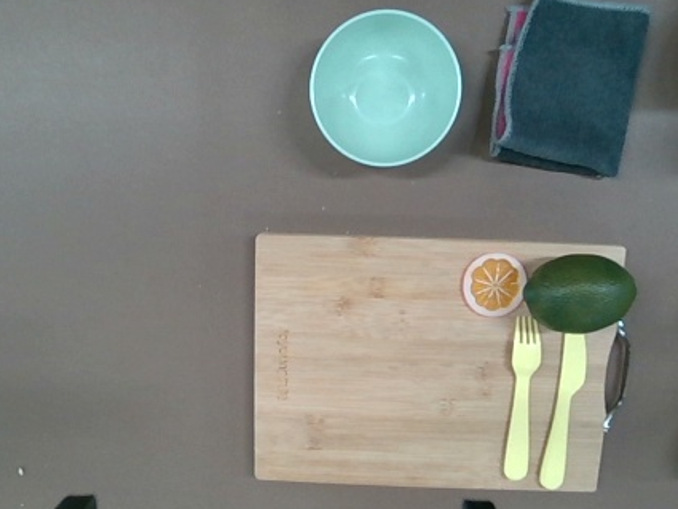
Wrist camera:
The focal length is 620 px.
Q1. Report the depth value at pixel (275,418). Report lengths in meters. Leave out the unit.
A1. 0.574

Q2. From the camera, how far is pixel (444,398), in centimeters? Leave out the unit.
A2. 56.7

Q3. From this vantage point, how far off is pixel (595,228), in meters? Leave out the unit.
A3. 0.558

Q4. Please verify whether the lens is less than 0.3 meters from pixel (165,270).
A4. nope

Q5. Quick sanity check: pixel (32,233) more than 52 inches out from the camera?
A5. nope

